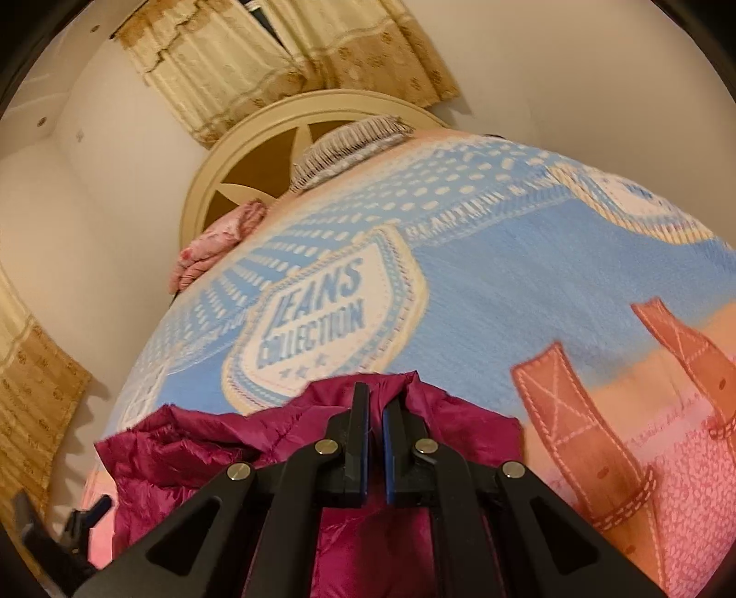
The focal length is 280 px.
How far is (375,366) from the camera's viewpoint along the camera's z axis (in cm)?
27.4

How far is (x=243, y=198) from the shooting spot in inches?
57.36

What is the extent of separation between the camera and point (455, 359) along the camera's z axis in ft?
0.756

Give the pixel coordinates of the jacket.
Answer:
[193, 442]

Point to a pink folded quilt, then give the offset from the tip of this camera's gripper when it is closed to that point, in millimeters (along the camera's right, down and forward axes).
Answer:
[216, 244], offset (-688, -360, 967)

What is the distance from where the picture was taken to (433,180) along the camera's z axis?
0.554 m

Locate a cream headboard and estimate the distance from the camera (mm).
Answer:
(258, 152), 1298 mm

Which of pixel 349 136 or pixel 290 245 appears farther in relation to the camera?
pixel 349 136

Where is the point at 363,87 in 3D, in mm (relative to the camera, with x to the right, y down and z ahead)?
(-39, -1239, 1151)

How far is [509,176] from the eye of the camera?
0.410 metres

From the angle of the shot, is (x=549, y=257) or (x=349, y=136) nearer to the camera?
(x=549, y=257)

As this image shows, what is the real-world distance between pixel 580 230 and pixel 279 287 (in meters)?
0.505

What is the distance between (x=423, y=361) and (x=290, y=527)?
0.212 m

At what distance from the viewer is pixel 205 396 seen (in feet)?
1.271

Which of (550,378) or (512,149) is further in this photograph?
(512,149)

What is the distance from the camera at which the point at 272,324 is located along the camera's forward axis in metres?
0.435

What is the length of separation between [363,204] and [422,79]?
3.737ft

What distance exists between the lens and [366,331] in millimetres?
315

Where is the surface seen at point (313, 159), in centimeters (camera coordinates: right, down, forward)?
(-27.0, -74.7, 116.9)

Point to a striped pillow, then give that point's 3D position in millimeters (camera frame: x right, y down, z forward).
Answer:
(350, 143), at (-94, -791, 1108)

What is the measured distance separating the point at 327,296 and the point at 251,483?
1.151 feet
